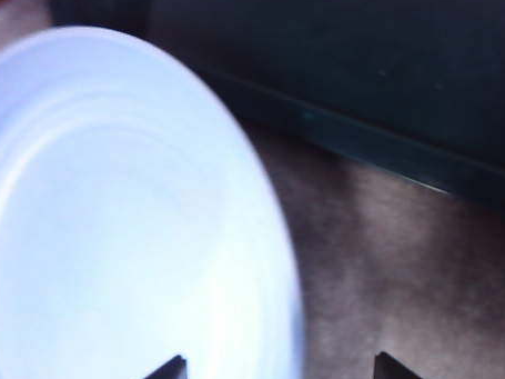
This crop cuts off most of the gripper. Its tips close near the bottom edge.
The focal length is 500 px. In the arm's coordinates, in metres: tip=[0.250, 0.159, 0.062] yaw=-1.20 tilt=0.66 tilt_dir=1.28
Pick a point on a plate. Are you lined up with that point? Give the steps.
Plate: pixel (103, 237)
Going straight down, the gripper lands at: (348, 345)
Gap right in the image ≈ -0.100 m
Gap up in the image ≈ 0.035 m
Image right, in the arm's axes = (cos(yaw), sin(yaw)) = (cos(-1.20), sin(-1.20)) = (0.362, -0.932)
Image up, in the arm's axes = (-sin(yaw), cos(yaw)) = (0.932, 0.362)
Move = gap right × image right + gap up × image up = -0.100 × (0.362, -0.932) + 0.035 × (0.932, 0.362) = (-0.004, 0.106) m
Goal = tip + move = (0.250, 0.159) + (-0.004, 0.106) = (0.246, 0.265) m
Length of the move = √((-0.004)² + 0.106²) = 0.106 m
Lined up (within 0.02 m)? 0.106 ≥ 0.02, so no
